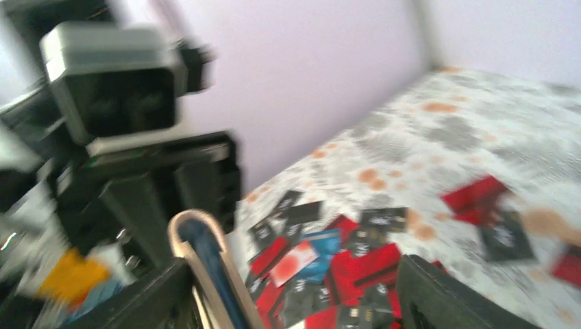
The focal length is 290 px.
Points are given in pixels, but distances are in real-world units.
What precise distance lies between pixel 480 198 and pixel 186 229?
0.474m

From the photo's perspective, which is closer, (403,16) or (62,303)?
(403,16)

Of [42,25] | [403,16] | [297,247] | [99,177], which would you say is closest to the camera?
[99,177]

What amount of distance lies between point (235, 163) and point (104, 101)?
8.4 centimetres

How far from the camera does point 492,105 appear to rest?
0.588m

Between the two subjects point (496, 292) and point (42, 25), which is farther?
point (496, 292)

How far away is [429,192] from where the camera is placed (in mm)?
501

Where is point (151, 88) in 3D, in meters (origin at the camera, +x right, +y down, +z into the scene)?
(-0.058, -0.032, 0.121)

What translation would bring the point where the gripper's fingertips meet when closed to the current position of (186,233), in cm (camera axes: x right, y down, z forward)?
(-3.9, -1.1, 0.7)

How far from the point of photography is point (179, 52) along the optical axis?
4.89 inches

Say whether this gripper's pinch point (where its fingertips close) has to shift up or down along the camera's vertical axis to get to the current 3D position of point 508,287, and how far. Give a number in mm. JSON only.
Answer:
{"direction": "down", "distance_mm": 109}

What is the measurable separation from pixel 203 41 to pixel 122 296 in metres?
0.657

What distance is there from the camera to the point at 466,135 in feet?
1.840

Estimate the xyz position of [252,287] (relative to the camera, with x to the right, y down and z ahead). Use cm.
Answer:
(-7.1, 21.9, 53.3)

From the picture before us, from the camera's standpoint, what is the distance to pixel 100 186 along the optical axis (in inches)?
5.28

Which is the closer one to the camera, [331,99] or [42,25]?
[42,25]

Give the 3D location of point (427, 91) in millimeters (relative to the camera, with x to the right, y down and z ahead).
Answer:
(342, -191, 739)

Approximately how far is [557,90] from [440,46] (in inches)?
12.05

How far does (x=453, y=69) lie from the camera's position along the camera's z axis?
755 millimetres

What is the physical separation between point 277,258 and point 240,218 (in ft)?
0.626

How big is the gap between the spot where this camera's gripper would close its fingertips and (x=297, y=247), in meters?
0.470

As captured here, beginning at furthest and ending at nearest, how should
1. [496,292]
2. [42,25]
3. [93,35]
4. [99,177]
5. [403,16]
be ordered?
[403,16] > [496,292] > [42,25] > [99,177] > [93,35]

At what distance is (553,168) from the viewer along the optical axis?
1.402 ft

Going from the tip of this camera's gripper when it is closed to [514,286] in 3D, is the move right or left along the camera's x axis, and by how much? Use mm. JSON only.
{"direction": "right", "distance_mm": 260}

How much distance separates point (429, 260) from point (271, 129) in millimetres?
485

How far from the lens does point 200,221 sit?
0.107 metres

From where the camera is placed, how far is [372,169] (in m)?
0.618
